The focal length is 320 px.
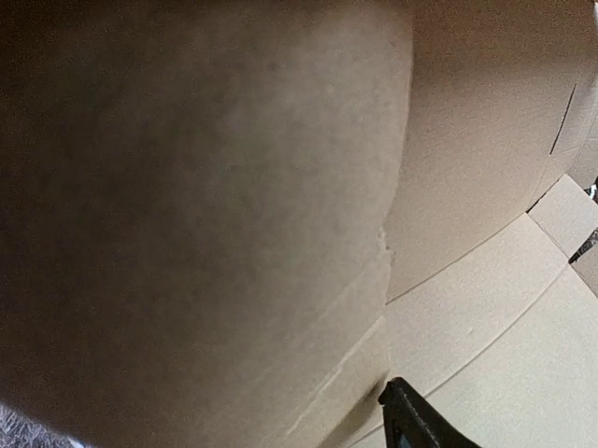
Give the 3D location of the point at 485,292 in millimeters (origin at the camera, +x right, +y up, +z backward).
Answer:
(131, -45, -185)

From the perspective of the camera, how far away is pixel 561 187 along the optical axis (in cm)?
24.6

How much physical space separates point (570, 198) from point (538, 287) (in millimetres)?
134

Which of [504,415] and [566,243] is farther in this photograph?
[566,243]

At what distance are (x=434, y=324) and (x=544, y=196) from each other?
0.19 m

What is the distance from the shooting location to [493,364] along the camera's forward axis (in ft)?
0.51

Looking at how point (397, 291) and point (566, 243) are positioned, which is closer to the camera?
point (397, 291)

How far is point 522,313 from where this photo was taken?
17.4cm

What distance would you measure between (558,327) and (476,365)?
0.08 m

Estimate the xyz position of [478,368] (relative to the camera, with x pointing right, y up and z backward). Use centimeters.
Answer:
(11.2, -8.5, -15.5)

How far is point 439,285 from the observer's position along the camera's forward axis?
0.628 feet

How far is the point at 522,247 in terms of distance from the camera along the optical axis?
205 millimetres

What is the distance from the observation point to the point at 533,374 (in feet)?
0.48

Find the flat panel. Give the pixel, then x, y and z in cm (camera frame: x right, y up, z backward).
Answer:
(505, 336), at (13.7, -7.1, -16.5)

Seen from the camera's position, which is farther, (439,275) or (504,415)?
(439,275)

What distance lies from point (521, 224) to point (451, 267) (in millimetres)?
89

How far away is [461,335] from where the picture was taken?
6.66 inches

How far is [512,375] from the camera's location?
149mm
